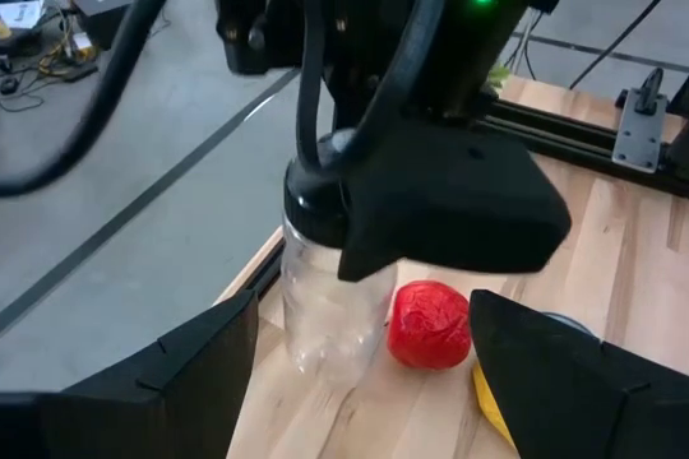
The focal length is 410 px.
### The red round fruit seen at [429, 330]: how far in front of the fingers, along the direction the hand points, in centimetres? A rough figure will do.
19 cm

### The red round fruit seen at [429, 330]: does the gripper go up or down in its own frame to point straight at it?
down

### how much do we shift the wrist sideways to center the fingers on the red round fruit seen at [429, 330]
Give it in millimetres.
right by 71 mm

